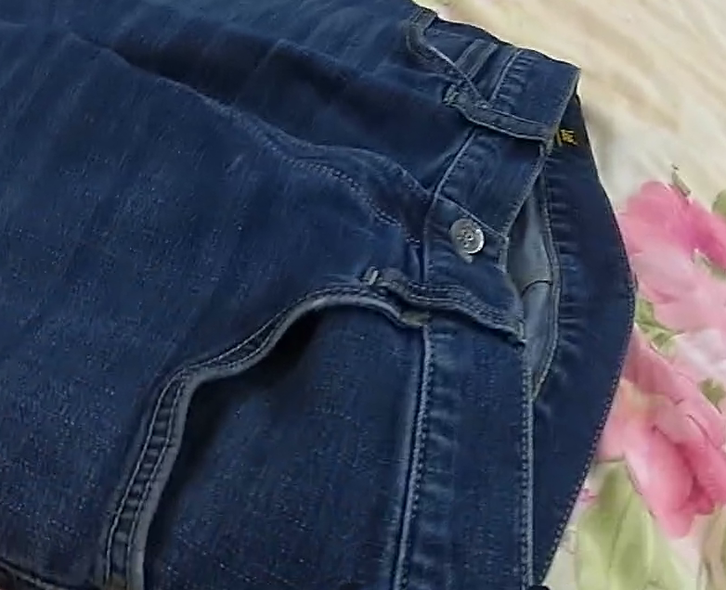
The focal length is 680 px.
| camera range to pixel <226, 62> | 12.3 in |
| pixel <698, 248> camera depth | 14.9 in |
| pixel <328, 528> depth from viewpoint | 7.2 in |
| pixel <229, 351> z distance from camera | 8.8 in |
